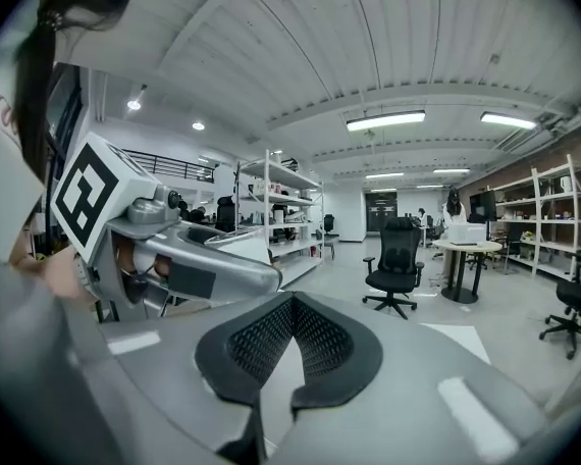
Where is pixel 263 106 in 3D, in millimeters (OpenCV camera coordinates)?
(-385, -1695, 1694)

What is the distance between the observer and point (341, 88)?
128.7 centimetres

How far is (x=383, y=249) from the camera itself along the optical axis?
1485mm

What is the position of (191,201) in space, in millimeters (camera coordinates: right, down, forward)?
(-4248, -1271, 5872)

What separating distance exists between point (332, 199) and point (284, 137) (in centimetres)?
287.2

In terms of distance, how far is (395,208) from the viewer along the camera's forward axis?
14.030 feet

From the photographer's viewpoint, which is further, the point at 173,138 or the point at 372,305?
the point at 173,138

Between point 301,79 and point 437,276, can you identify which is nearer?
point 301,79

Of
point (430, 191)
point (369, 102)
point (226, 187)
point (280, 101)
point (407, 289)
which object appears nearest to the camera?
point (407, 289)

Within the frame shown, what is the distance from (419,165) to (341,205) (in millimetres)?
2622

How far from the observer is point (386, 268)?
1.444 m

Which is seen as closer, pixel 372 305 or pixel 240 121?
pixel 372 305

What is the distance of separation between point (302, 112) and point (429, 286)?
2.922 meters

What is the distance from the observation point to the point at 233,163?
664.3cm

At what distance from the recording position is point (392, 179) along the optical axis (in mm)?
4153

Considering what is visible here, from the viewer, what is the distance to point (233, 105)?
1534 millimetres

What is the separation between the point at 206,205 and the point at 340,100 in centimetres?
707.4

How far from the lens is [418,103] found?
3.951 feet

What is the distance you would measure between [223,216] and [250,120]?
140.9 cm

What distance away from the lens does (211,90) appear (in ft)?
4.079

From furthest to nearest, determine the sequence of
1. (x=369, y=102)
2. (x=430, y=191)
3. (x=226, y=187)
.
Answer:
(x=226, y=187) → (x=430, y=191) → (x=369, y=102)

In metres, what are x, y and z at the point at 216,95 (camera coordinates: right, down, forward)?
(-0.894, -1.588, 1.323)

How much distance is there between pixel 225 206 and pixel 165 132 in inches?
212.55
